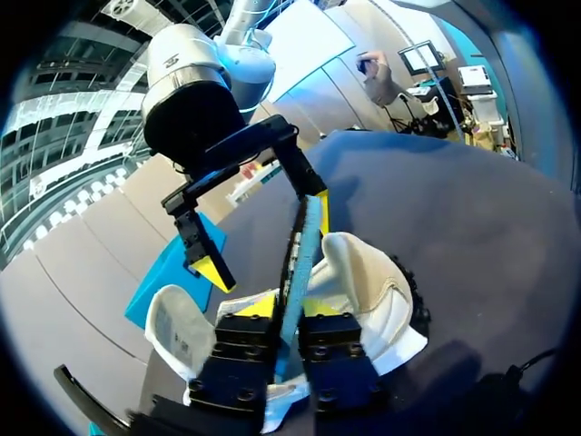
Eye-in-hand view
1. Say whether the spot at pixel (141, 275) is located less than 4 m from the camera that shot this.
Yep
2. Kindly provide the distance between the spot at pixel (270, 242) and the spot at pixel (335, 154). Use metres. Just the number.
0.37
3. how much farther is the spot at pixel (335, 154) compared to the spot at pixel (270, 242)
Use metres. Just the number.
0.17
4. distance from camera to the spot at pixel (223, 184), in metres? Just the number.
2.47
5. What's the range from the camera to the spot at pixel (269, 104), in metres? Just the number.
1.81
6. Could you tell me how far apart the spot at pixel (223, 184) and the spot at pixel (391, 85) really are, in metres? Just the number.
2.30
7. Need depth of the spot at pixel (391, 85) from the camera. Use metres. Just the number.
1.18
